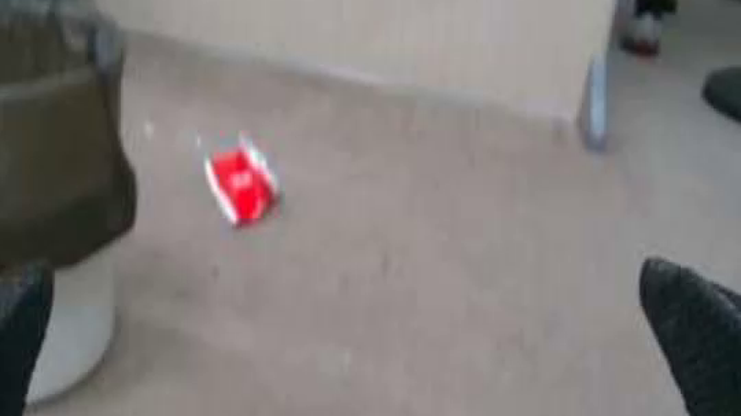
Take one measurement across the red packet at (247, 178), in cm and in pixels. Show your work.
Physical span ~ 9.5 cm
Edges: (214, 199), (269, 166)
Span in the image = sqrt((269 - 214)**2 + (199 - 166)**2) = 64 px
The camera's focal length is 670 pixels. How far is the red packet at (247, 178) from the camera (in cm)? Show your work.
Depth = focal length * physical span / span in the image = 670 * 9.5 / 64 = 99.5 cm
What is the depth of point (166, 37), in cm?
162.9
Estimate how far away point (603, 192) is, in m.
1.175
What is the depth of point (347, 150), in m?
1.221
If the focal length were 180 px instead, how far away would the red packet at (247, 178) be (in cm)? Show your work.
Depth = focal length * physical span / span in the image = 180 * 9.5 / 64 = 26.7 cm
